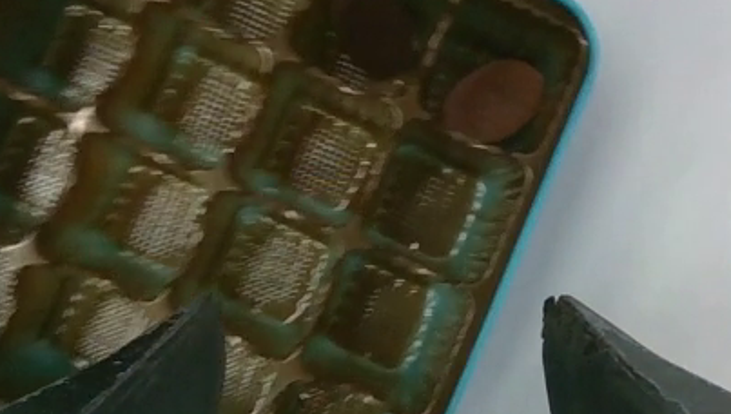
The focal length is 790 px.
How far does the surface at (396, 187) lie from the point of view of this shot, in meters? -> around 0.255 m
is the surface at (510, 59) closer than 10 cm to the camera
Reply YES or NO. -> NO
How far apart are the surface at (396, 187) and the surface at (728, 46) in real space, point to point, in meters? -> around 0.143 m
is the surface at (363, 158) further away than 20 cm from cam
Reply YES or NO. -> YES
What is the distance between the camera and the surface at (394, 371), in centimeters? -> around 25.5 cm
